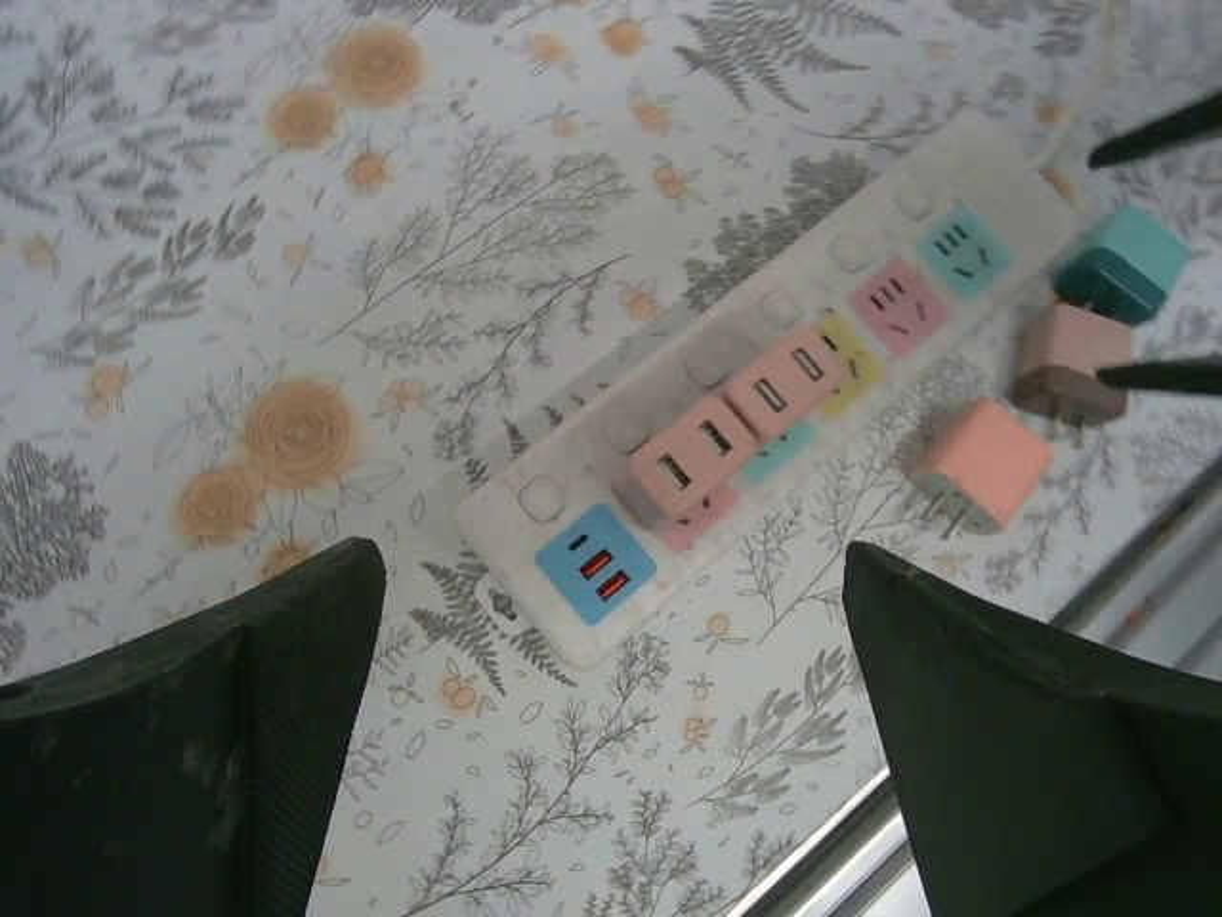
**If the teal plug at (1125, 264) is going to bump into the blue USB outlet by moving sideways, it has to move which way in the picture, left or right?**
left

**An arrow drawn on the photo from the blue USB outlet to the salmon plug at (984, 469) points which way horizontally, left or right?**
right

**If this photo were cut into a left photo and a right photo, which one, right or left, would the salmon plug at (984, 469) mostly fit into?**
right

